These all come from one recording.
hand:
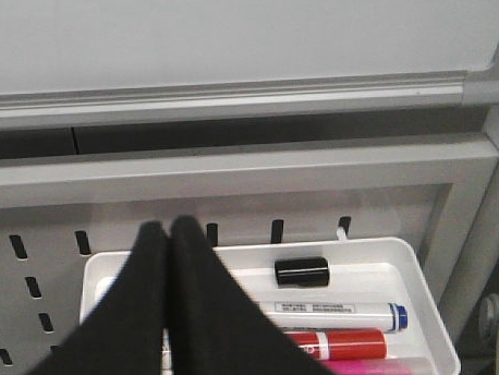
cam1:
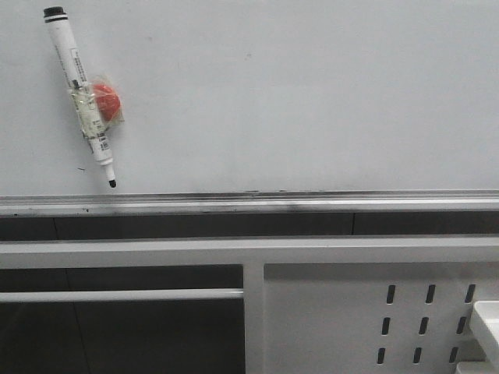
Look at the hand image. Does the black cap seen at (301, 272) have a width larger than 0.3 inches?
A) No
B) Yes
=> B
